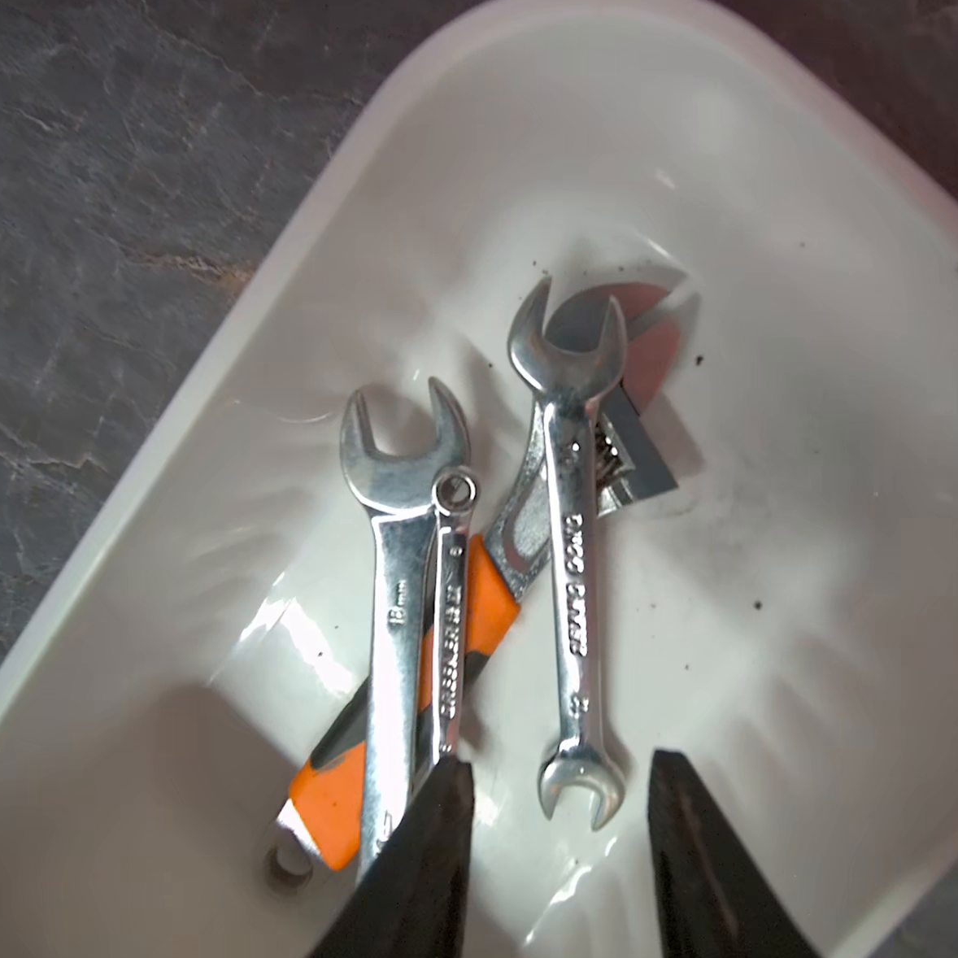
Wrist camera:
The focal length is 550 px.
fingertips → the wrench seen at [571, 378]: 3.7 inches
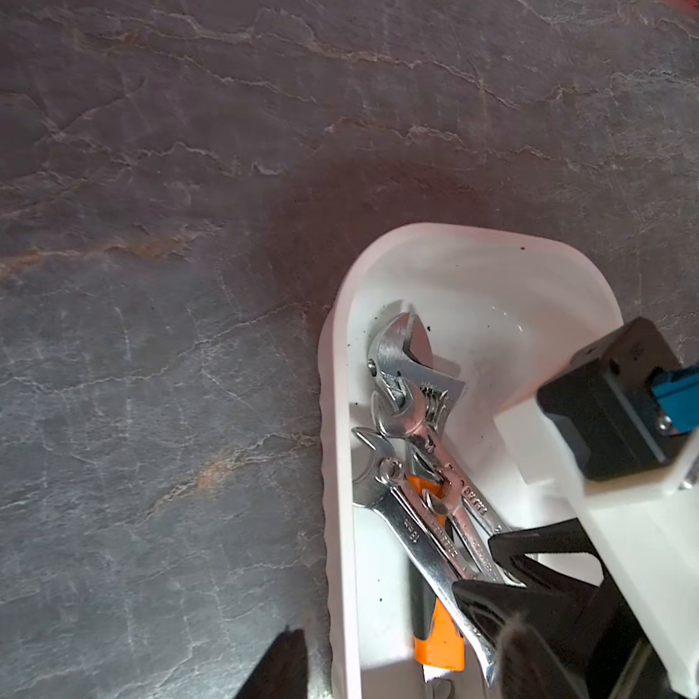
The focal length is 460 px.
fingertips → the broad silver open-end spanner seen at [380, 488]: 5.5 inches
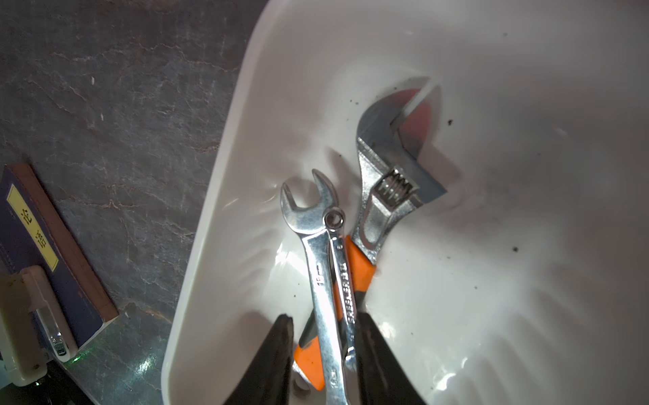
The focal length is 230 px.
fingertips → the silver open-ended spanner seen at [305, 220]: 2.3 inches
